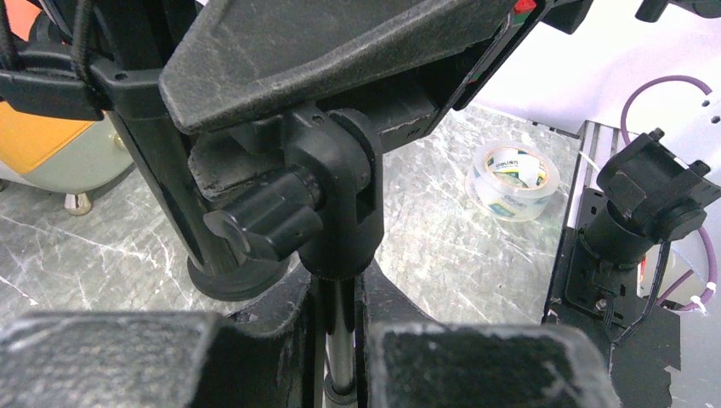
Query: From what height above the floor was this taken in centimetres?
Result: Roughly 34.7 cm
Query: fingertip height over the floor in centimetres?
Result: Roughly 22.5 cm
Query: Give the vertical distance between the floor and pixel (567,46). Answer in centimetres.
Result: Roughly 11.4 cm
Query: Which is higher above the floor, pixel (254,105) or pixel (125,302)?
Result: Pixel (254,105)
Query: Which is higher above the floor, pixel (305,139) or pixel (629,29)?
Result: Pixel (305,139)
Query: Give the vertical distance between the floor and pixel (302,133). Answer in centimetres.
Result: Roughly 30.0 cm
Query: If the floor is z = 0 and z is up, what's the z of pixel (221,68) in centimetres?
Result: Roughly 31.3 cm
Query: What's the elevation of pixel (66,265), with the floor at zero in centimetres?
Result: Roughly 0.0 cm
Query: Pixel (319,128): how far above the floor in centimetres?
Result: Roughly 30.0 cm
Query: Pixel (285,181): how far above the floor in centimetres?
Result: Roughly 29.4 cm
